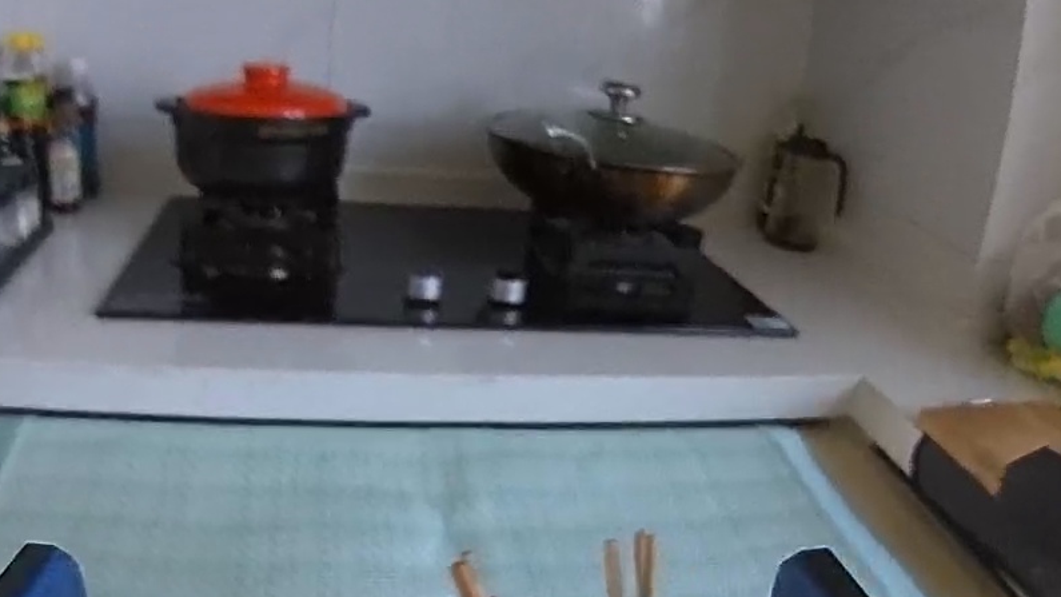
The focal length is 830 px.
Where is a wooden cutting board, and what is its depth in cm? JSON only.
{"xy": [981, 437], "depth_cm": 61.9}
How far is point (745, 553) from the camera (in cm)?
59.6
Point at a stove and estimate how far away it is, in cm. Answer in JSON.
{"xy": [196, 274], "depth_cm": 86.4}
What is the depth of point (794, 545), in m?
0.60
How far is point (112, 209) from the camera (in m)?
1.08
